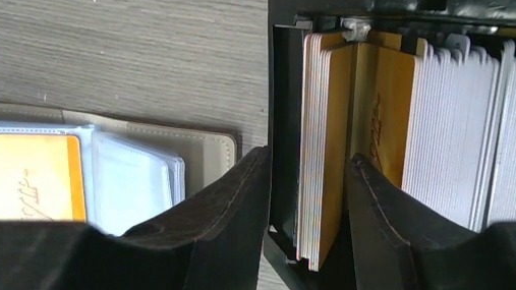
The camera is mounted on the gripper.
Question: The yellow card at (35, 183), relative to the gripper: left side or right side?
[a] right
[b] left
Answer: b

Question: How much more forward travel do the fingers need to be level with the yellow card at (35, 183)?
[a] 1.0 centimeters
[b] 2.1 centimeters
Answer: b

